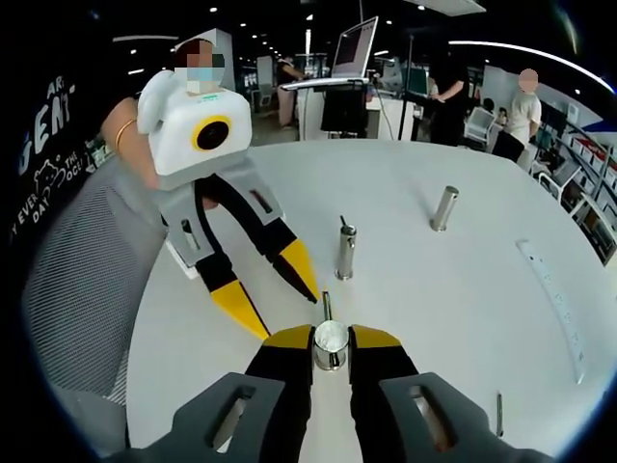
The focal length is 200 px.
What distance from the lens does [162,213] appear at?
0.362 feet

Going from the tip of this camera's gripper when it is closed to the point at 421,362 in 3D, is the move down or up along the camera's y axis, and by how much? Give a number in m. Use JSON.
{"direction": "down", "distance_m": 0.048}

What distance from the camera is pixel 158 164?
0.298ft

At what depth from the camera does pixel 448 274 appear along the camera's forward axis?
0.664 feet

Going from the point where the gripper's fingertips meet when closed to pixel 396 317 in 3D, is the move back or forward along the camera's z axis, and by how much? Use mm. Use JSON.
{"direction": "forward", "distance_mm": 46}

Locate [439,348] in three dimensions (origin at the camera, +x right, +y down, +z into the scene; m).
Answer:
(0.108, 0.103, 0.144)

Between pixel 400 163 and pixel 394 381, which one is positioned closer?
pixel 394 381

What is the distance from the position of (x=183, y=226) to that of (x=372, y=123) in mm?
2133

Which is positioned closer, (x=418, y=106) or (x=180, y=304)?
(x=180, y=304)

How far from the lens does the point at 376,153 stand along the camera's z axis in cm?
44.4

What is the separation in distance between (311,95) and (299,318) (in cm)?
185.0

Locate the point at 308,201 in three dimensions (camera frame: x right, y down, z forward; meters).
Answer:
(-0.019, -0.053, 0.305)

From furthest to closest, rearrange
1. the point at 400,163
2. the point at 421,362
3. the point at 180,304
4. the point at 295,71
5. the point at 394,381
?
the point at 295,71 > the point at 400,163 > the point at 180,304 > the point at 421,362 > the point at 394,381

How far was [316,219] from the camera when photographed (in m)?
0.274

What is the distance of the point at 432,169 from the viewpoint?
40.0 centimetres

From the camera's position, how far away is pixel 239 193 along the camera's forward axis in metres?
0.147

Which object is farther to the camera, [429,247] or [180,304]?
[429,247]

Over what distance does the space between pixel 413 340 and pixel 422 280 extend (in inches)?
2.80

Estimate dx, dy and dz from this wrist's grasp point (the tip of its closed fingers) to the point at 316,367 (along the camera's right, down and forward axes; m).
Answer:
(-0.008, 0.045, 0.017)

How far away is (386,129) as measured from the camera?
180.7 centimetres

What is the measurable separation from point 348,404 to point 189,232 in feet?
0.568

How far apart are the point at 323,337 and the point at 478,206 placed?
1.225 ft

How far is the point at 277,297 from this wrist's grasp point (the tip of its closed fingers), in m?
0.081

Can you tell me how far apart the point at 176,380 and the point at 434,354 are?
0.238m

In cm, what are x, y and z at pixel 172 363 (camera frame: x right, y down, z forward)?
(-14.4, 12.3, 12.9)

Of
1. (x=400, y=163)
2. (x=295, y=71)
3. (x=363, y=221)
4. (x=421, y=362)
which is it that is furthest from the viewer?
(x=295, y=71)

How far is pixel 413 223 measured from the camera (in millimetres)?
266
